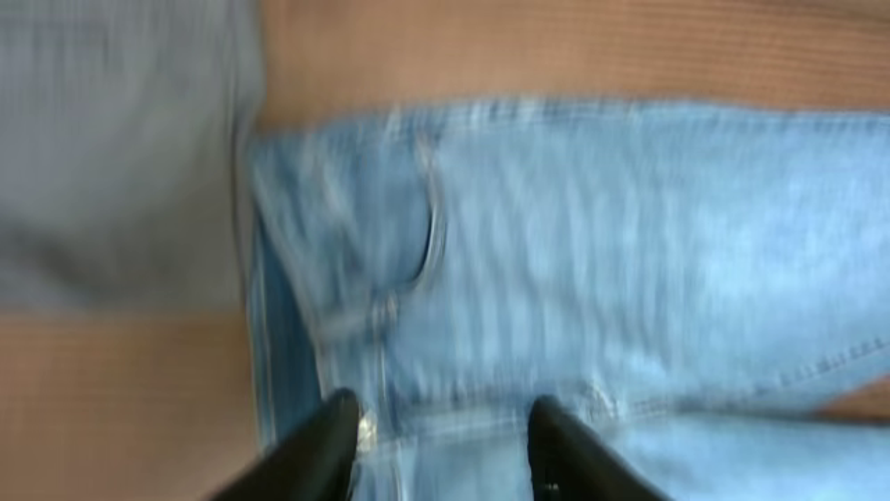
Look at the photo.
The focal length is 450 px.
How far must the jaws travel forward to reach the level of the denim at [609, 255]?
21.4 cm
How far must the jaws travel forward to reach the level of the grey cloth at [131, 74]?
19.8 cm
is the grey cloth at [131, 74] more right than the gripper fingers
no
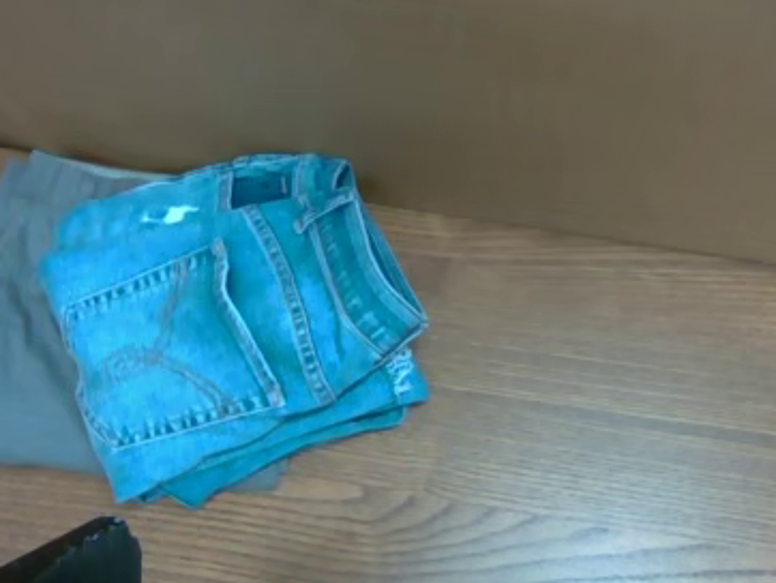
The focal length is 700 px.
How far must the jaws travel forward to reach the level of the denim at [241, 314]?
36.6 cm
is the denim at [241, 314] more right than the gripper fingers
no
